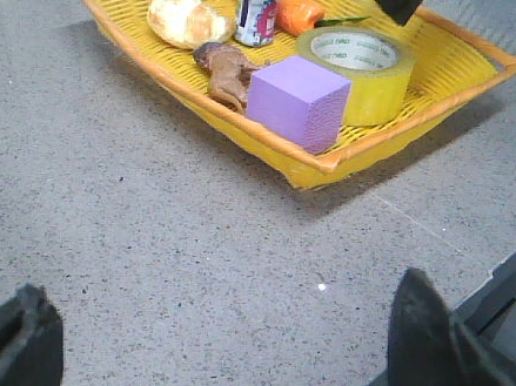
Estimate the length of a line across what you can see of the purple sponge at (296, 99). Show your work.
Physical size ~ 8.5 cm
Edges: (252, 77), (341, 122)
Size in pixels = sqrt((341 - 252)**2 + (122 - 77)**2) = 100 px
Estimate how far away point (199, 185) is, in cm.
46.0
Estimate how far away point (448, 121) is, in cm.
56.2
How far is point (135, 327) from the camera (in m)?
0.352
